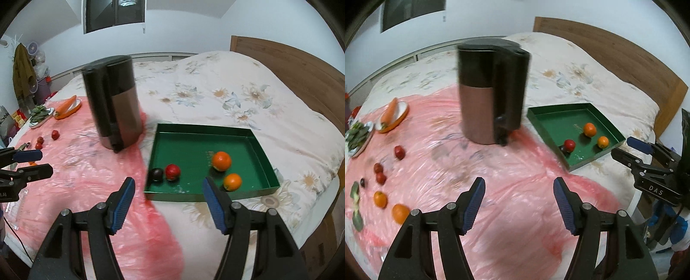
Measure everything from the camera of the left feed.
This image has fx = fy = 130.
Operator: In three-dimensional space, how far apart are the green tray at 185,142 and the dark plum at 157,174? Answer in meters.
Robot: 0.141 m
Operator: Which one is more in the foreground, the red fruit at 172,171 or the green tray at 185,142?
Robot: the red fruit
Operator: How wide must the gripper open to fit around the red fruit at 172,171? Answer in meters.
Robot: 0.033 m
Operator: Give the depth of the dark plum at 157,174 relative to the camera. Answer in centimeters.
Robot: 26.0 cm
